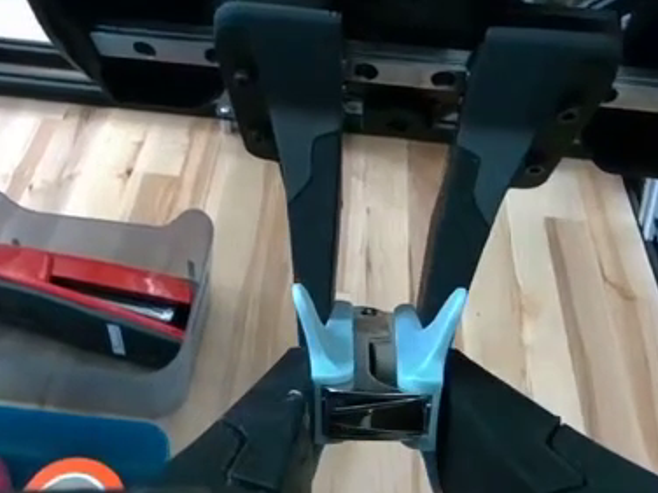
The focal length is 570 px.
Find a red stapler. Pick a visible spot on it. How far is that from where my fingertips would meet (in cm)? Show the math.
Where the fingertips would meet: pixel (371, 387), depth ≈ 11.0 cm
Red stapler: pixel (102, 306), depth ≈ 40.1 cm
Ahead = object depth - fingertip depth = 40.1 - 11.0 = 29.1 cm
Right of the fingertips ≈ -16.4 cm
Down from the fingertips ≈ -0.6 cm
Straight-line distance = √(ahead² + right² + down²) = √(29.1² + (-16.4)² + (-0.6)²) = 33.4 cm
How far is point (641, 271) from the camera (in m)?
0.521
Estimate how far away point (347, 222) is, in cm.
52.9
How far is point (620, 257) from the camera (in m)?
0.527
